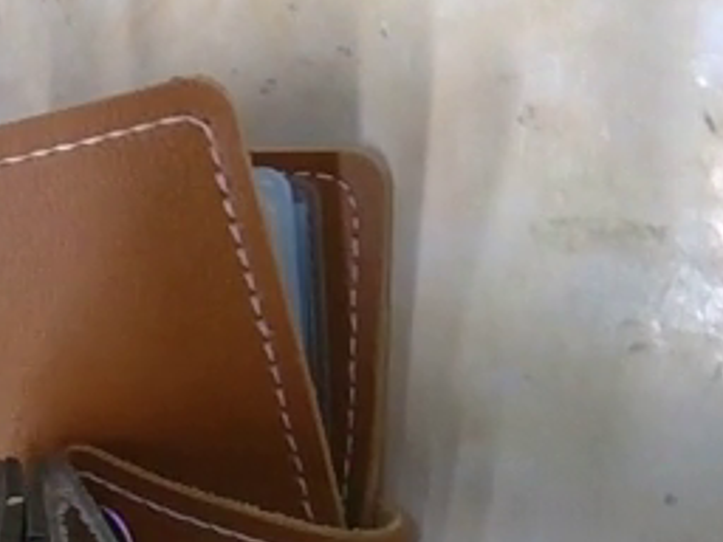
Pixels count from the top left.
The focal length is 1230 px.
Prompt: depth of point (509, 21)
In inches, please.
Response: Looks like 5.3 in.

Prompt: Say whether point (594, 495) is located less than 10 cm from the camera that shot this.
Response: No.

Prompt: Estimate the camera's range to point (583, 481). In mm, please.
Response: About 132 mm from the camera.

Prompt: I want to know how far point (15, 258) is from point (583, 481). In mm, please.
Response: 64 mm

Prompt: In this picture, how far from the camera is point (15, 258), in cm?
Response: It's 13.3 cm away.

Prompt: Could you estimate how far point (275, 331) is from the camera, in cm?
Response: Depth: 13.5 cm.

